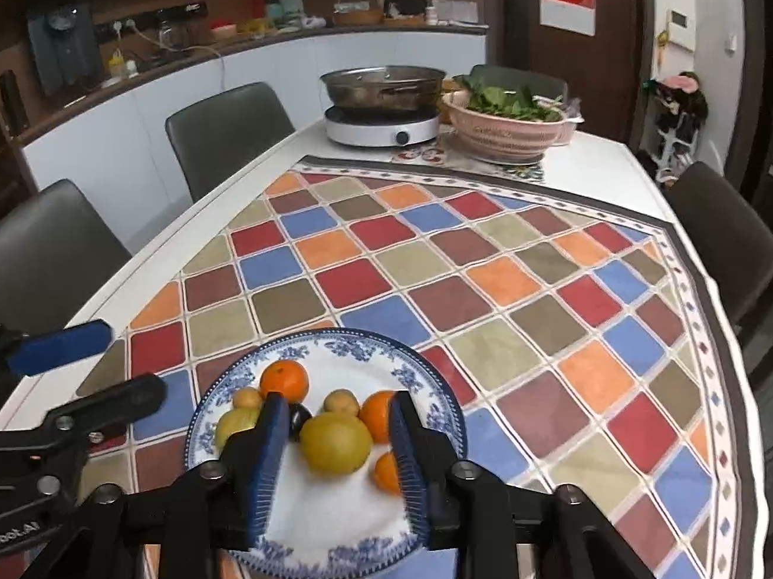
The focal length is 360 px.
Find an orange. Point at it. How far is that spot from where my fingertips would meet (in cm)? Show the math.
Where the fingertips would meet: at (340, 404), depth ~ 12.9 cm
Orange: at (288, 378), depth ~ 27.9 cm
Ahead = object depth - fingertip depth = 27.9 - 12.9 = 15.0 cm
Right of the fingertips ~ -4.0 cm
Down from the fingertips ~ 2.1 cm
Straight-line distance = sqrt(ahead**2 + right**2 + down**2) = sqrt(15.0**2 + (-4.0)**2 + 2.1**2) = 15.7 cm
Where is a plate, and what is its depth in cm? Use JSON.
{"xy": [330, 530], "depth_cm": 21.4}
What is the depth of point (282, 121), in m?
0.91
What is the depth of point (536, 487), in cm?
21.6
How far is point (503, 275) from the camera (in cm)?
38.1
